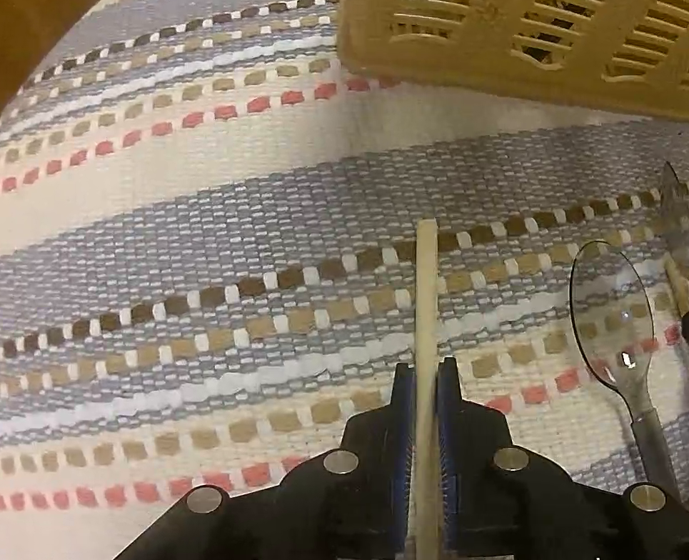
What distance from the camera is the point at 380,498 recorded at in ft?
0.238

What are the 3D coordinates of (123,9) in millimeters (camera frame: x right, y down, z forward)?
(-124, -136, 177)

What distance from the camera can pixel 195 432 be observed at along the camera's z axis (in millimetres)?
129

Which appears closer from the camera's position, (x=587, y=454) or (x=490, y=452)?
(x=490, y=452)

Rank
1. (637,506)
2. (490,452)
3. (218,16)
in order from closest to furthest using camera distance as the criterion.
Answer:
(637,506) → (490,452) → (218,16)

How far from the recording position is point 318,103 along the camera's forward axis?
0.159 metres

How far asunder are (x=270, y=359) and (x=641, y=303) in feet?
0.428

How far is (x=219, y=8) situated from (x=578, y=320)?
0.208 metres

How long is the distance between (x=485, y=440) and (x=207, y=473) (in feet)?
0.291

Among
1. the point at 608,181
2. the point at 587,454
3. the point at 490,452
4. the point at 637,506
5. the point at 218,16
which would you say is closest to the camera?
the point at 637,506

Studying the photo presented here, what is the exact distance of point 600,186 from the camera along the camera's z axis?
0.148m

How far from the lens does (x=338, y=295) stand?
0.140 meters

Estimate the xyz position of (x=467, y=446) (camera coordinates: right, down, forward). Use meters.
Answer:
(0.024, 0.034, 0.083)

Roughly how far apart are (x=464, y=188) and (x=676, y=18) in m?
0.105

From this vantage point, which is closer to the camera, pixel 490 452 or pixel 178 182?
pixel 490 452

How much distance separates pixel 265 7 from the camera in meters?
0.177

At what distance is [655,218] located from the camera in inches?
5.68

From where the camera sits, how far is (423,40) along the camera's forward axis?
13.7 centimetres

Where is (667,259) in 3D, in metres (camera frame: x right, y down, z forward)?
(0.126, -0.008, 0.139)

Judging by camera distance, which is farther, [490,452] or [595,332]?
[595,332]

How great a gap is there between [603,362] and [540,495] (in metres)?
0.083

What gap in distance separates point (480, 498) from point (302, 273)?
0.092m

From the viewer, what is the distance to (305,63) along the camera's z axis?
166mm
